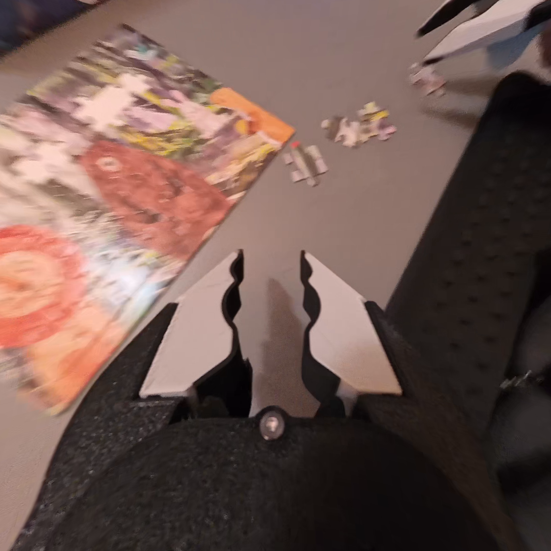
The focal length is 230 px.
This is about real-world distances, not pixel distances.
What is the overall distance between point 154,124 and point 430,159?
0.915ft

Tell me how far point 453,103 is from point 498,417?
316 mm

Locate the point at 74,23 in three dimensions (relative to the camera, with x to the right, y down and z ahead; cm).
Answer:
(-20.6, -25.9, 23.7)

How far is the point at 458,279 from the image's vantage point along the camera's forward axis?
0.628 feet

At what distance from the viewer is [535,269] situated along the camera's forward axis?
0.655 ft

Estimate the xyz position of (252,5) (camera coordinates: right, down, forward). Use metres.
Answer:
(-0.026, -0.313, 0.267)

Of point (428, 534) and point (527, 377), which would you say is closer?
point (428, 534)

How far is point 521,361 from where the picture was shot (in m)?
0.18

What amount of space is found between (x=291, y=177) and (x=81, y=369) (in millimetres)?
230

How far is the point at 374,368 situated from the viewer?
6.8 centimetres

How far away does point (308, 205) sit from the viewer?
216mm

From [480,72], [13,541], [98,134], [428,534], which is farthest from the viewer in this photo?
[480,72]

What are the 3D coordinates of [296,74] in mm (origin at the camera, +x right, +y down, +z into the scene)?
(23, -218, 250)

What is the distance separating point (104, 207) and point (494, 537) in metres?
0.26

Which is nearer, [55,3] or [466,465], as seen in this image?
[466,465]

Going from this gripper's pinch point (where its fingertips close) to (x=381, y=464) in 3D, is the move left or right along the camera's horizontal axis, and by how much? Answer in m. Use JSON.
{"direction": "right", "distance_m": 0.021}

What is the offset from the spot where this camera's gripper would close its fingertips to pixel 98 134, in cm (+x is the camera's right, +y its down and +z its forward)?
(-16.2, -11.5, 5.8)

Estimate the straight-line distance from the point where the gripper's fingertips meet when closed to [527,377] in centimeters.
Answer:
21.0

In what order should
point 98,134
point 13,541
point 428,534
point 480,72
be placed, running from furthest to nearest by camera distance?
point 480,72 > point 98,134 > point 13,541 > point 428,534

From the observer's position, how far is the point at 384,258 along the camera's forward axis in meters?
0.21

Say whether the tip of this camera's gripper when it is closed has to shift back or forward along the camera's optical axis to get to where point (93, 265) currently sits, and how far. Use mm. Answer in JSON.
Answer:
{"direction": "forward", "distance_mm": 31}

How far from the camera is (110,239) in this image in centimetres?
19.0

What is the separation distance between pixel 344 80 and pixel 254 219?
19.5 cm

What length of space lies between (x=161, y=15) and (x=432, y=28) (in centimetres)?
27.7

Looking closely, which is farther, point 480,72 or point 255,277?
point 480,72

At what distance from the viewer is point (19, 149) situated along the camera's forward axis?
0.657 ft

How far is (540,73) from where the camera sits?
0.28 m
